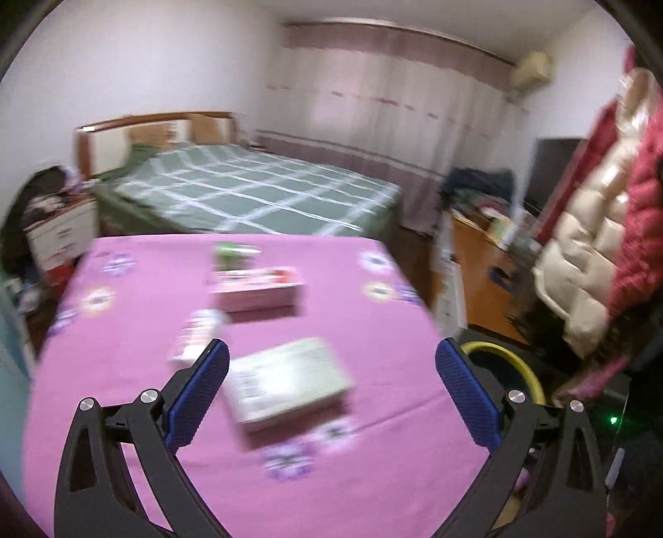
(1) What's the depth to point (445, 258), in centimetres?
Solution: 158.4
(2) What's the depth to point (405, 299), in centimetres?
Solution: 44.7
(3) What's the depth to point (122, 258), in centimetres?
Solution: 36.1
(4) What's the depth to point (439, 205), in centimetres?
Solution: 245.8
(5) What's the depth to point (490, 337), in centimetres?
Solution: 70.4
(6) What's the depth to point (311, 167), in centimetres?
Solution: 218.0
